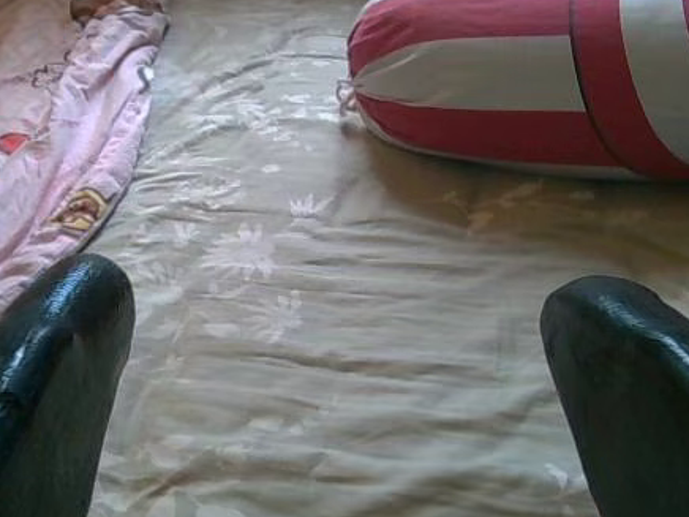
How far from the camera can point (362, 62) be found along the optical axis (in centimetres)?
75.7

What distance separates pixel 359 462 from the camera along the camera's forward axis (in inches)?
18.24

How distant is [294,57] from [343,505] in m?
0.788

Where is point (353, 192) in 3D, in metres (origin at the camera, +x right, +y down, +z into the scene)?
(0.008, -0.077, 0.744)

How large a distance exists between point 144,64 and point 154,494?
2.312ft

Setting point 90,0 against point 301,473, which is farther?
point 90,0

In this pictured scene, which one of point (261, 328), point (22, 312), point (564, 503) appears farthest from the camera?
point (261, 328)

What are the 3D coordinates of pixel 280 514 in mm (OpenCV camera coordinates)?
(-45, 175, 429)

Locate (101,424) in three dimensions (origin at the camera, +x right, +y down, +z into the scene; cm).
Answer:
(-3.5, 2.4, 8.9)

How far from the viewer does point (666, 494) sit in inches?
2.94

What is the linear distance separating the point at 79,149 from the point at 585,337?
2.520 feet

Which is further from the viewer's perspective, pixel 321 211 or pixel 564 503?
pixel 321 211

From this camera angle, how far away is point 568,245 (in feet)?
2.200

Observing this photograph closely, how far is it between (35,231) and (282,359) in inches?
12.13

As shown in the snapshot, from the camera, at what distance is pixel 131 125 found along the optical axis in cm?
80.2

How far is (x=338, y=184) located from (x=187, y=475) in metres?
0.406

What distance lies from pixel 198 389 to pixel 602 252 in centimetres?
42.5

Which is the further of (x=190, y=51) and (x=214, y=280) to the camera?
(x=190, y=51)

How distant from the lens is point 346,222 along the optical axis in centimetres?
69.8

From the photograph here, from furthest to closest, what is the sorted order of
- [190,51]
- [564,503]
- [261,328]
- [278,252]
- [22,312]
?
1. [190,51]
2. [278,252]
3. [261,328]
4. [564,503]
5. [22,312]

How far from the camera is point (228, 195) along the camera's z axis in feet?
2.409

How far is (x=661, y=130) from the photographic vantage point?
0.662m

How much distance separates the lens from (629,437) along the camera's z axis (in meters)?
0.082
